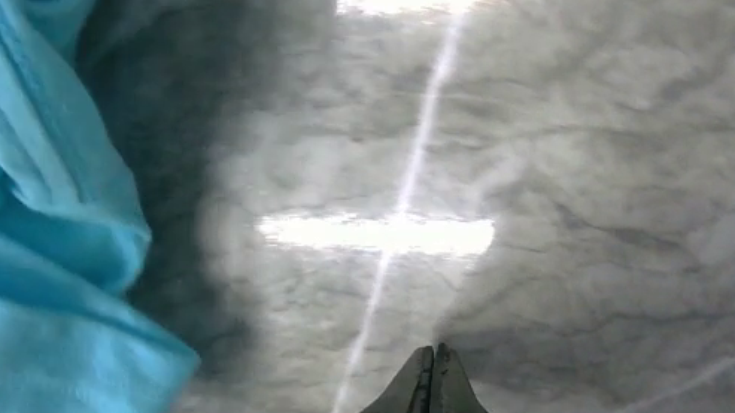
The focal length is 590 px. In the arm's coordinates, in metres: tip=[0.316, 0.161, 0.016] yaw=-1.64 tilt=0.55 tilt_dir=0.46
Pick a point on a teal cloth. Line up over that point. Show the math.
Teal cloth: pixel (75, 377)
Going straight down, the gripper lands at: (441, 354)
Error right in the picture ~ -0.085 m
Error up in the picture ~ -0.002 m
Picture right, in the arm's axes = (cos(yaw), sin(yaw)) = (cos(-1.64), sin(-1.64)) = (-0.069, -0.998)
Picture up, in the arm's axes = (-sin(yaw), cos(yaw)) = (0.998, -0.069)
Move = error right * picture right + error up * picture up = -0.085 * (-0.069, -0.998) + (-0.002) * (0.998, -0.069) = (0.004, 0.085) m
Goal = tip + move = (0.316, 0.161) + (0.004, 0.085) = (0.320, 0.246) m
Distance to move = sqrt(0.004**2 + 0.085**2) = 0.085 m
Lined up already (within 0.02 m)? 0.085 >= 0.02, so no
